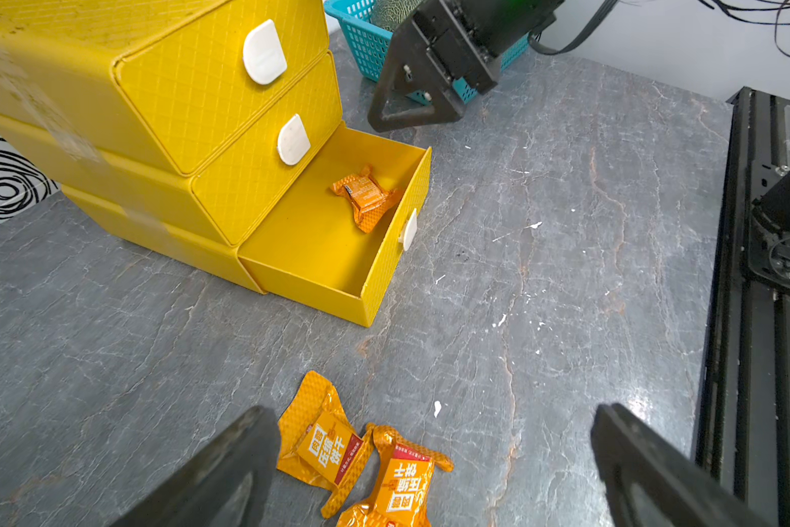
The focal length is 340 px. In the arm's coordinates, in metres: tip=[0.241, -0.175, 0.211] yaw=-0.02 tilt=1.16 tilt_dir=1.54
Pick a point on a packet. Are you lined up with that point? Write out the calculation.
Packet: pixel (323, 456)
Going straight down, the gripper lands at: (427, 484)
Gap right in the picture ≈ -0.076 m
Gap up in the picture ≈ 0.015 m
Picture right, in the arm's axes = (cos(yaw), sin(yaw)) = (cos(-0.02), sin(-0.02)) = (1.000, -0.020)
Picture up, in the arm's axes = (-sin(yaw), cos(yaw)) = (0.020, 1.000)
Move = gap right · picture right + gap up · picture up = -0.076 · (1.000, -0.020) + 0.015 · (0.020, 1.000) = (-0.076, 0.017) m
New position = tip + move = (0.241, -0.175) + (-0.076, 0.017) = (0.165, -0.158) m
Length of the move = √((-0.076)² + 0.017²) = 0.078 m
Lined up (within 0.02 m)? 0.078 ≥ 0.02, so no
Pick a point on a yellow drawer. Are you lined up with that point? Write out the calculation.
Yellow drawer: pixel (104, 18)
Going straight down, the gripper lands at: (427, 484)
Gap right in the picture ≈ -0.195 m
Gap up in the picture ≈ 0.194 m
Picture right, in the arm's axes = (cos(yaw), sin(yaw)) = (cos(-0.02), sin(-0.02)) = (1.000, -0.020)
Picture up, in the arm's axes = (-sin(yaw), cos(yaw)) = (0.020, 1.000)
Move = gap right · picture right + gap up · picture up = -0.195 · (1.000, -0.020) + 0.194 · (0.020, 1.000) = (-0.191, 0.198) m
New position = tip + move = (0.241, -0.175) + (-0.191, 0.198) = (0.050, 0.023) m
Length of the move = √((-0.191)² + 0.198²) = 0.275 m
Lined up (within 0.02 m)? 0.275 ≥ 0.02, so no
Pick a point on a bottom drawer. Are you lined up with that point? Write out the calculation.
Bottom drawer: pixel (310, 257)
Going straight down, the gripper lands at: (427, 484)
Gap right in the picture ≈ -0.128 m
Gap up in the picture ≈ 0.186 m
Picture right, in the arm's axes = (cos(yaw), sin(yaw)) = (cos(-0.02), sin(-0.02)) = (1.000, -0.020)
Picture up, in the arm's axes = (-sin(yaw), cos(yaw)) = (0.020, 1.000)
Move = gap right · picture right + gap up · picture up = -0.128 · (1.000, -0.020) + 0.186 · (0.020, 1.000) = (-0.124, 0.189) m
New position = tip + move = (0.241, -0.175) + (-0.124, 0.189) = (0.117, 0.014) m
Length of the move = √((-0.124)² + 0.189²) = 0.226 m
Lined up (within 0.02 m)? 0.226 ≥ 0.02, so no
